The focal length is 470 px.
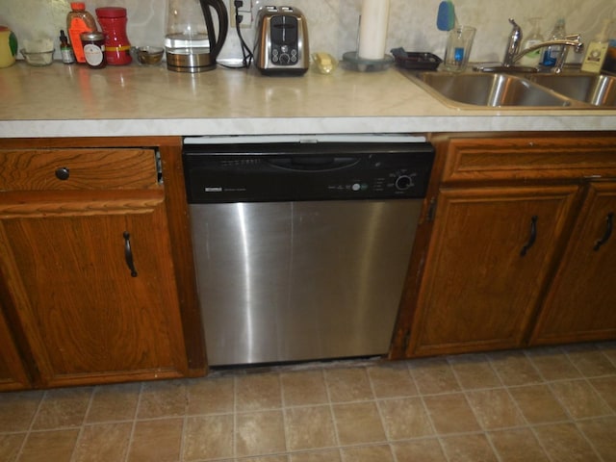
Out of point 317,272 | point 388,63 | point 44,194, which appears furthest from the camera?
point 388,63

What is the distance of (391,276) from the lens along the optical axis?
4.69 feet

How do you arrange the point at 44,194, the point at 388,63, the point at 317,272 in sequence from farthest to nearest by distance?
the point at 388,63
the point at 317,272
the point at 44,194

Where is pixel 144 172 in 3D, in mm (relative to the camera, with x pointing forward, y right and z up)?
(1161, -403, 144)

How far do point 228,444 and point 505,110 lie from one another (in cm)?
124

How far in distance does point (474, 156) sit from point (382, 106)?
281 mm

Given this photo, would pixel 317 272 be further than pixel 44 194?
Yes

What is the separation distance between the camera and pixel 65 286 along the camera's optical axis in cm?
127

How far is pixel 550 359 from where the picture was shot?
5.75 feet

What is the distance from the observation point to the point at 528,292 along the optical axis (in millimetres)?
1548

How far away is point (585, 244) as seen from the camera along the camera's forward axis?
1474 mm

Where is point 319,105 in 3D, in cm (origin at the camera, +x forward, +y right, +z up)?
(126, 3, 34)

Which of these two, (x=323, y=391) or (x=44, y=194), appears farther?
(x=323, y=391)

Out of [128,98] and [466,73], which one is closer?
[128,98]

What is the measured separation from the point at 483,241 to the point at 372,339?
49 centimetres

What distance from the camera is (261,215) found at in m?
1.24

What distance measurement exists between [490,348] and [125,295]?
1231 millimetres

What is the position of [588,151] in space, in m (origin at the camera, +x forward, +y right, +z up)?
(1.32, 0.79, 0.22)

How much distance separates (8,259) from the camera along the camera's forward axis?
1.21 metres

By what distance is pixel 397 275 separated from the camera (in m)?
1.43

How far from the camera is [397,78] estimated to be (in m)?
1.57

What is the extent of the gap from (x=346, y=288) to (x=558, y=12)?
4.46 ft

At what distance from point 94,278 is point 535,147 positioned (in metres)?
1.25
